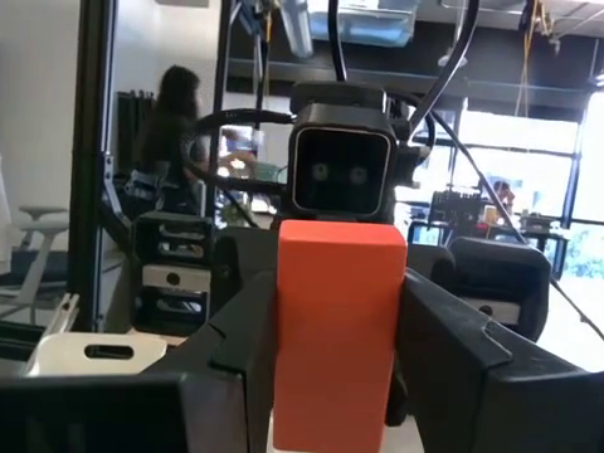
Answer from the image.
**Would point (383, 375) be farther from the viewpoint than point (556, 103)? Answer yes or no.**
no

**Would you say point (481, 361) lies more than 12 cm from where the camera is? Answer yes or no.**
no

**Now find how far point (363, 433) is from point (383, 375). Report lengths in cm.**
approx. 2 cm

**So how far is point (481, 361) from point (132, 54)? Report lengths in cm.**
approx. 440 cm

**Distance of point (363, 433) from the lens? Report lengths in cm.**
approx. 10 cm

